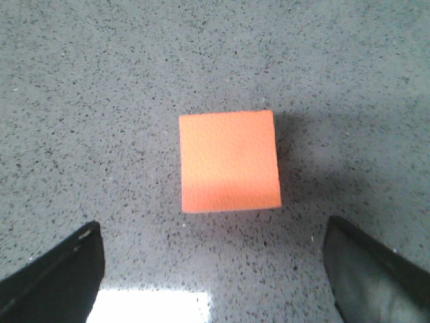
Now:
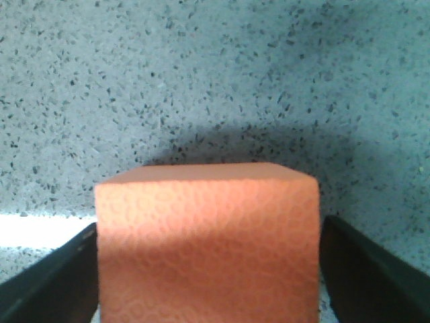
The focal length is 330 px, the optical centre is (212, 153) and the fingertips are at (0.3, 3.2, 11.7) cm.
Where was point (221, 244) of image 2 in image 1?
[232, 139]
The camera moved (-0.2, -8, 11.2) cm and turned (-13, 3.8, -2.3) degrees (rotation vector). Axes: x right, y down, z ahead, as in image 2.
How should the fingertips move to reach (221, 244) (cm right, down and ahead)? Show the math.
In image 1: (232, 139)
Lens distortion: small
Without the rotation = (232, 139) rotated by (13, -3.8, 2.3) degrees = (212, 62)
Parallax in y = 62 − 244 = -182 px
Pixels from centre = 62 − 153 = -91 px
Depth = (focal length × move down − pixels from centre × move ahead) / parallax = (330 × (-8) − (-91) × 11.2) / (-182) = (-2640 − (-1019.2)) / (-182) = -1620.8 / (-182) = 8.9 cm
Right of the camera = (x − centre x) × depth / focal length = (221 − 212) × 8.9 / 330 = 0.2 cm
Down from the camera = (y − centre y) × depth / focal length = (244 − 153) × 8.9 / 330 = 2.5 cm
From the fingertips = (right, down, depth) − fingertips = (0.2, 2.5, 8.9) − (0.3, 3.2, 11.7) = (-0.1, -0.7, -2.8) cm
Would closing now pinch that exact spot? maybe
